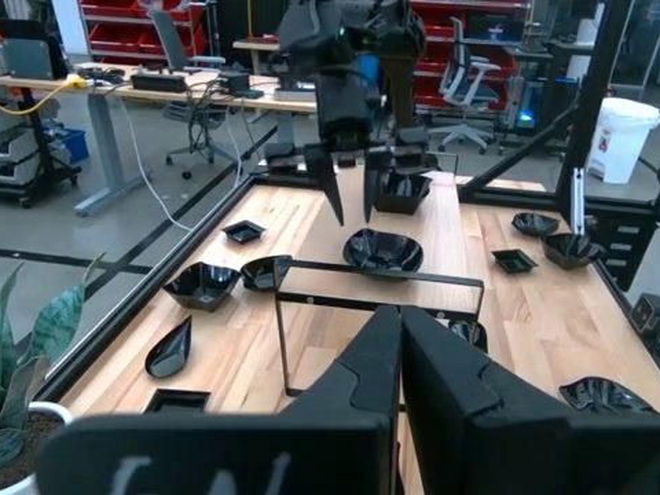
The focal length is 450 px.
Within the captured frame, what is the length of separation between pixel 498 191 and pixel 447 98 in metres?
3.430

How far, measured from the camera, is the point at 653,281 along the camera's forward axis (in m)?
2.266

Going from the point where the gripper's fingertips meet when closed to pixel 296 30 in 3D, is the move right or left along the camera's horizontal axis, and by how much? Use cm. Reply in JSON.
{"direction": "left", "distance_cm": 5.1}

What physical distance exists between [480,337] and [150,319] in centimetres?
45.8

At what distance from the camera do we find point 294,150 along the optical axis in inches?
19.26

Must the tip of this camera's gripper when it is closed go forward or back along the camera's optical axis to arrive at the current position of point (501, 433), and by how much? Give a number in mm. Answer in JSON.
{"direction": "back", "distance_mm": 58}

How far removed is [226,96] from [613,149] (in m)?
2.959

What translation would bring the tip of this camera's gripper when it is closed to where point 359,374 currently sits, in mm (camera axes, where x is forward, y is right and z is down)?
(-38, -13, 0)

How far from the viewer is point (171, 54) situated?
2998 mm

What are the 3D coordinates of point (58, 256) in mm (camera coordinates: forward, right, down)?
(2378, -1390, 47)

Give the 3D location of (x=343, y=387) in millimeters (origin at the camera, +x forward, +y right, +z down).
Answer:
(66, 2, 21)

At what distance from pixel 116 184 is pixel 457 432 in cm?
324.9

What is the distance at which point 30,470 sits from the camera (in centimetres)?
37.0

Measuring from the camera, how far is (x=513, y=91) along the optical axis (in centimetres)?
403.8

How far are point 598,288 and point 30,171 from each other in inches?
124.99

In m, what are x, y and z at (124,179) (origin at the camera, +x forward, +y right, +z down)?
(3.034, -1.348, -0.448)

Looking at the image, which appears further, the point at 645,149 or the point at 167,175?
the point at 645,149

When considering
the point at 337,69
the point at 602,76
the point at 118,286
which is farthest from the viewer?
the point at 118,286

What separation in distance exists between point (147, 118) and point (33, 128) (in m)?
1.668

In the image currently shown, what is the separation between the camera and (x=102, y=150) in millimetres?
2872

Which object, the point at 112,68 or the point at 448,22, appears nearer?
the point at 112,68

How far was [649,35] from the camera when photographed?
4.483 metres

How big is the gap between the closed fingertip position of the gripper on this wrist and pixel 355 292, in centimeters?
34.3

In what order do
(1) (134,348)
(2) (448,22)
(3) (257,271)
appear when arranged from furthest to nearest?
(2) (448,22) → (3) (257,271) → (1) (134,348)

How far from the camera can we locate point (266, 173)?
1117mm

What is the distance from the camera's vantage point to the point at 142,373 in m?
0.547

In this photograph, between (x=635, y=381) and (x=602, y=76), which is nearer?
(x=635, y=381)
